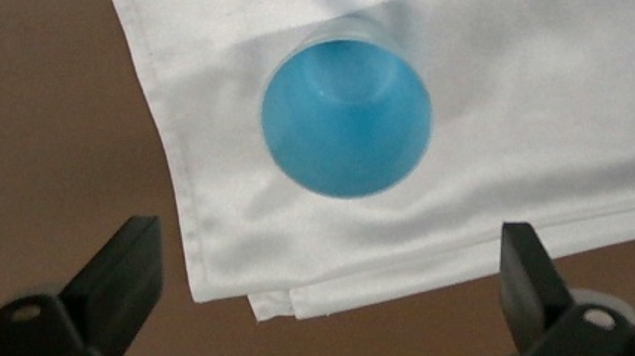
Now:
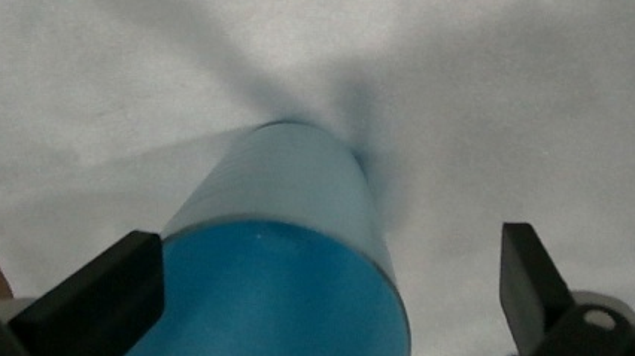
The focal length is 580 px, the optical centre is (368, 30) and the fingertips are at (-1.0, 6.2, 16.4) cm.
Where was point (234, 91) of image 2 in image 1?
out of view
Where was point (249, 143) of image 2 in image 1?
[323, 28]
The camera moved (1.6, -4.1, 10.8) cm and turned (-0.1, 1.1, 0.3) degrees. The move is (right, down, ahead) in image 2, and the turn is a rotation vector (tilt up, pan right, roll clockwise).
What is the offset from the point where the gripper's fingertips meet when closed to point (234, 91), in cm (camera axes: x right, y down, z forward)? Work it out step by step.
In image 1: out of view, so can't triangulate
Estimated depth ≈ 21.3 cm
Right of the camera = (x − centre x) × depth ÷ focal length = (234 − 368) × 21.3 ÷ 580 = -4.9 cm
Down from the camera = (y − centre y) × depth ÷ focal length = (91 − 30) × 21.3 ÷ 580 = 2.2 cm
From the fingertips = (right, down, depth) − fingertips = (-4.9, 2.2, 21.3) − (-1.0, 6.2, 16.4) = (-3.9, -4.0, 4.9) cm
Between the fingers? no
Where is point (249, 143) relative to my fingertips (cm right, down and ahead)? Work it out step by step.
In image 1: (323, 28)
Lens distortion: small
Corrected for the turn = (323, 28) rotated by (0.1, -1.1, -0.3) degrees = (312, 27)
Parallax in y = 27 − 143 = -116 px
Pixels from centre = 27 − 30 = -3 px
Depth = (focal length × move down − pixels from centre × move ahead) ÷ parallax = (580 × (-4.1) − (-3) × 10.8) ÷ (-116) = (-2378 − (-32.4)) ÷ (-116) = -2345.6 ÷ (-116) = 20.2 cm
Right of the camera = (x − centre x) × depth ÷ focal length = (249 − 368) × 20.2 ÷ 580 = -4.1 cm
Down from the camera = (y − centre y) × depth ÷ focal length = (143 − 30) × 20.2 ÷ 580 = 3.9 cm
From the fingertips = (right, down, depth) − fingertips = (-4.1, 3.9, 20.2) − (-1.0, 6.2, 16.4) = (-3.1, -2.3, 3.8) cm
Between the fingers? no
